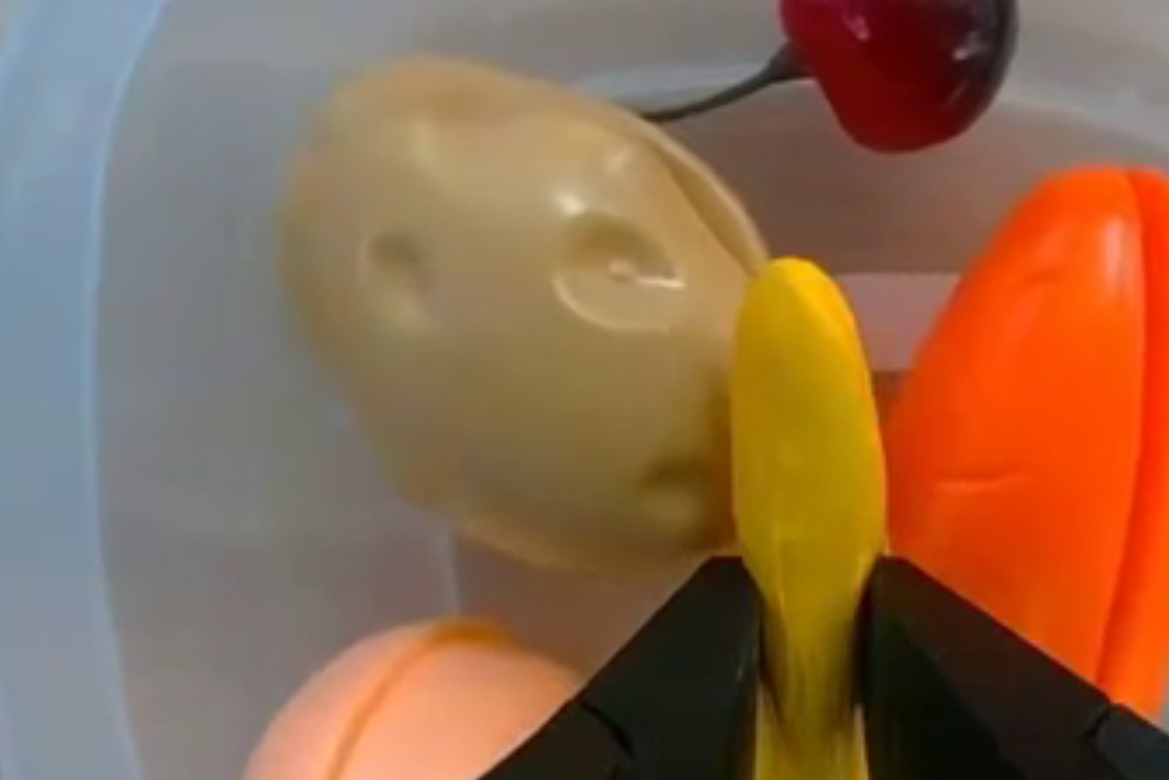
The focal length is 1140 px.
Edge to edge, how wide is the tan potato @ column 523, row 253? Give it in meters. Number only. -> 0.040
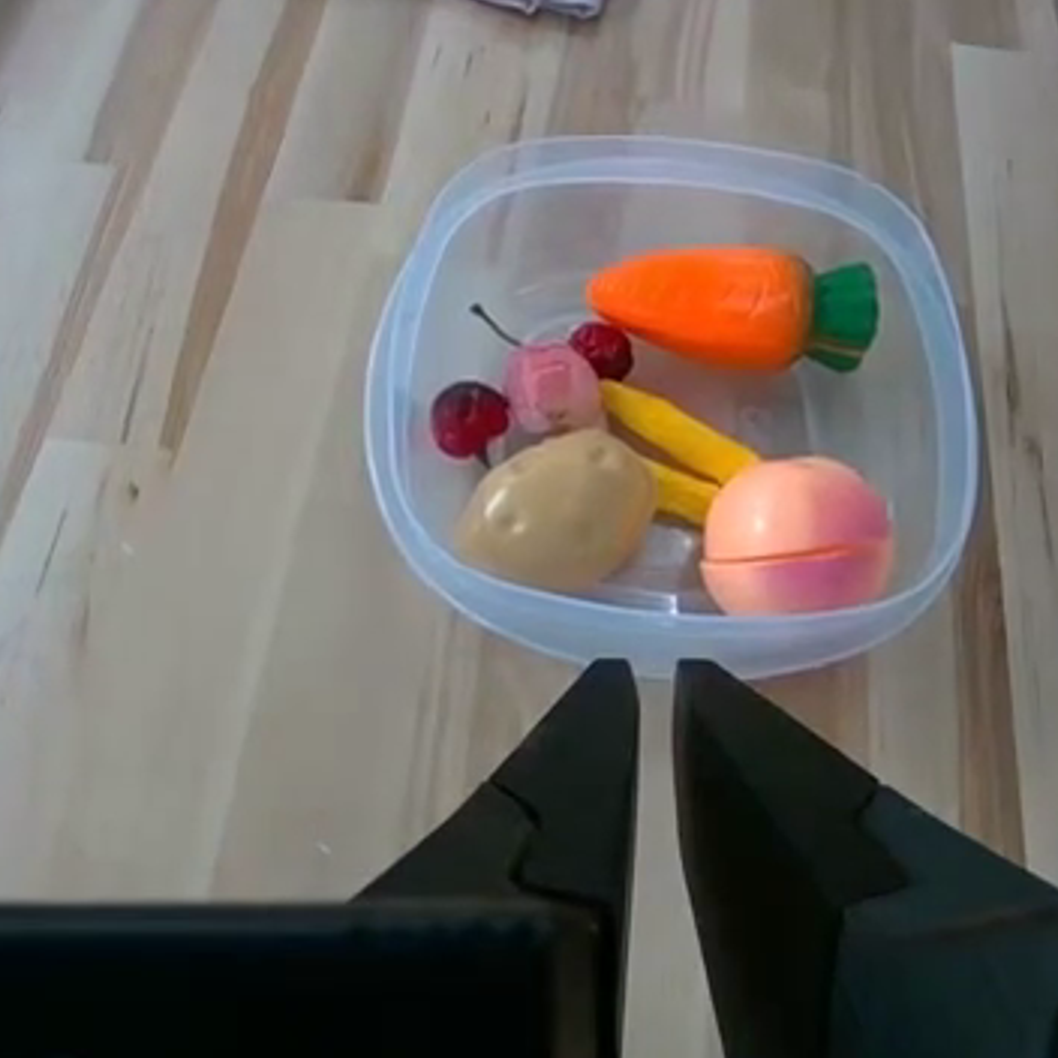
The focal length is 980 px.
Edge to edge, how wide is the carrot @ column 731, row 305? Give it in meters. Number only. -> 0.037
